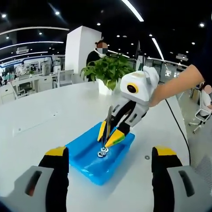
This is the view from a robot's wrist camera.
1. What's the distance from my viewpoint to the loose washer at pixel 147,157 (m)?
0.226 m.
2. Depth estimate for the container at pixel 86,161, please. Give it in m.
0.212 m.
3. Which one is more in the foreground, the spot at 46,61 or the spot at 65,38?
The spot at 65,38.
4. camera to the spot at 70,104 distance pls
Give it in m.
0.542 m.
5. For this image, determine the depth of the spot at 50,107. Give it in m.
0.492 m.
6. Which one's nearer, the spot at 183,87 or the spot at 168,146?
The spot at 183,87.
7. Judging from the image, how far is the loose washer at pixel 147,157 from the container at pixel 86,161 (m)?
0.174 m.
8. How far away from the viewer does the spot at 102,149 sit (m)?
0.253 m.
